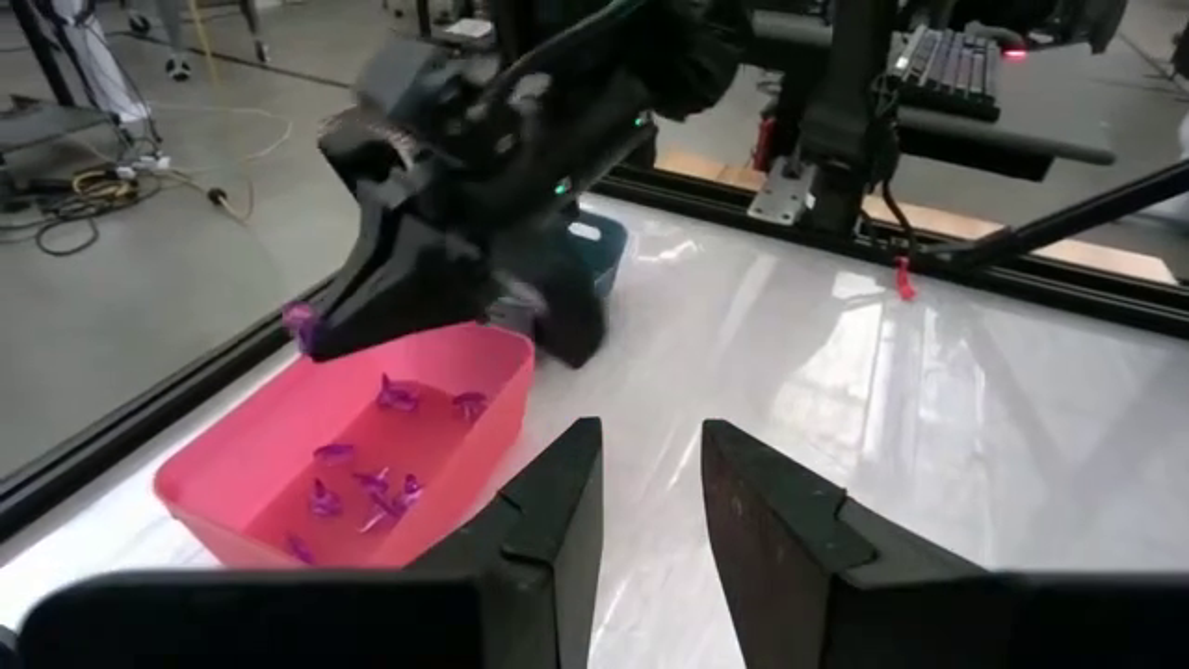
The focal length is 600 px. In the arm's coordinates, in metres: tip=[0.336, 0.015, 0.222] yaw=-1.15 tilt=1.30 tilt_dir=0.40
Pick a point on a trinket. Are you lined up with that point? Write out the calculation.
Trinket: pixel (300, 324)
Going straight down, the gripper lands: below the picture
Error right in the picture ≈ -0.137 m
Error up in the picture ≈ 0.141 m
Picture right, in the arm's axes = (cos(yaw), sin(yaw)) = (cos(-1.15), sin(-1.15)) = (0.408, -0.913)
Picture up, in the arm's axes = (-sin(yaw), cos(yaw)) = (0.913, 0.408)
Move = error right × picture right + error up × picture up = -0.137 × (0.408, -0.913) + 0.141 × (0.913, 0.408) = (0.073, 0.183) m
New position = tip + move = (0.336, 0.015) + (0.073, 0.183) = (0.409, 0.198) m
Length of the move = √(0.073² + 0.183²) = 0.197 m
Lined up (within 0.02 m)? 0.197 ≥ 0.02, so no
